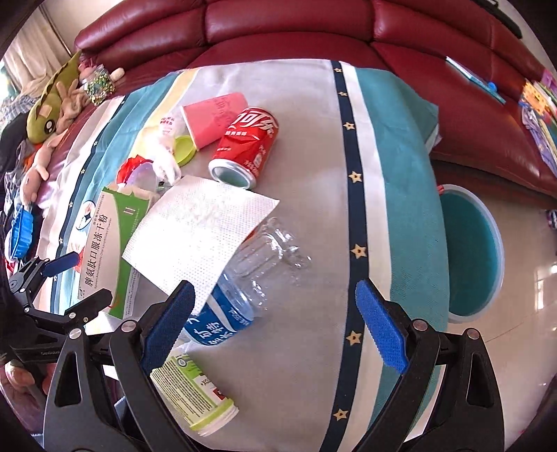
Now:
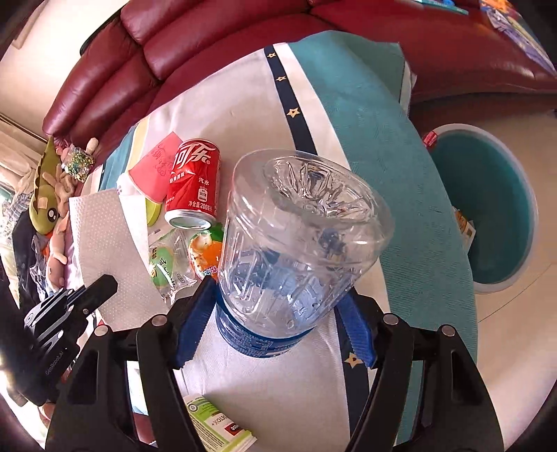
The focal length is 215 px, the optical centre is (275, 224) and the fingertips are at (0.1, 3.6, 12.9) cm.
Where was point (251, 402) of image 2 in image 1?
[237, 368]
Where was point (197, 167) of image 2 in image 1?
[260, 134]
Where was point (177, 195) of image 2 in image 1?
[234, 149]
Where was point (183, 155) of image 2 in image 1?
[252, 118]
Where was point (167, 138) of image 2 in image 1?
[233, 96]
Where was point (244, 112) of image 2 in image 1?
[304, 106]
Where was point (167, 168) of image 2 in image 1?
[225, 121]
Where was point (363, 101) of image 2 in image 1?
[403, 141]
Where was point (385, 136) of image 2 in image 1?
[412, 173]
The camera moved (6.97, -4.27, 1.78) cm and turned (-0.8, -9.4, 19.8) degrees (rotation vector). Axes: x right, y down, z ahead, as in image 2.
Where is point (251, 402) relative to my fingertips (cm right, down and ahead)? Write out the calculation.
Match in image 1: (237, 368)
Lens distortion: too large to triangulate
Depth ≈ 16.3 cm
Right of the camera ≈ -2.5 cm
Down from the camera ≈ 18.3 cm
From the fingertips = (right, down, depth) - fingertips = (-2.5, 18.3, 16.3) - (0.1, 3.6, 12.9) = (-2.6, 14.7, 3.4) cm
Is that point where the fingertips would close? no
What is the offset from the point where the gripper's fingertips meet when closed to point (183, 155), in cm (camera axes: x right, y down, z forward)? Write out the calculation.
Match in image 1: (252, 118)
Lens distortion: noticeable, but triangulation still works here
Corrected for the turn = (252, 118) rotated by (0.8, 9.4, -19.8) degrees = (252, 124)
Disparity in x = 252 - 183 = 69 px
Pixels from centre = 252 - 275 = -23 px
Depth = (focal length · move right - pixels from centre · move ahead) / disparity = (215 · 6.97 - (-23) · 1.78) / 69 = (1498.55 - (-40.94)) / 69 = 1539.49 / 69 = 22.3 cm
Right of the camera ≈ -10.6 cm
Down from the camera ≈ -8.0 cm
From the fingertips = (right, down, depth) - fingertips = (-10.6, -8.0, 22.3) - (0.1, 3.6, 12.9) = (-10.7, -11.6, 9.4) cm
Is that point where the fingertips would close? no
